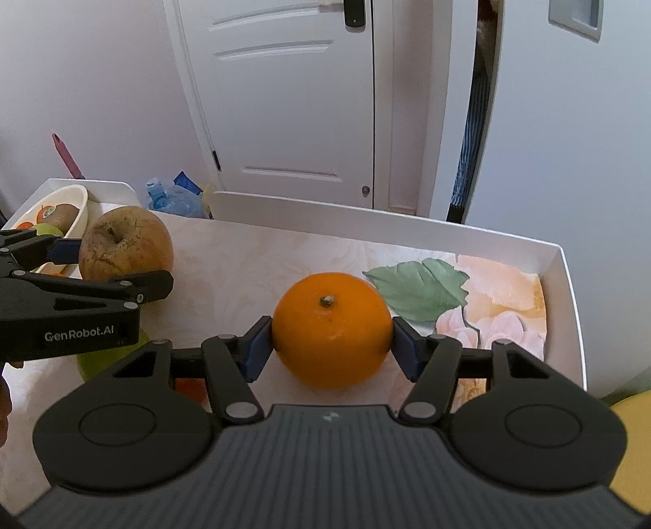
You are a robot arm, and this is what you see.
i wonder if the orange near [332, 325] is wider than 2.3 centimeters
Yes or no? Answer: yes
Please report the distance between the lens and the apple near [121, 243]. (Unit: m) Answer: Its depth is about 0.159 meters.
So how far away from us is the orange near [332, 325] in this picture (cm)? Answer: Roughly 11.4 centimeters from the viewpoint.
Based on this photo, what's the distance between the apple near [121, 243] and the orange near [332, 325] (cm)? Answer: ~14.3 centimeters
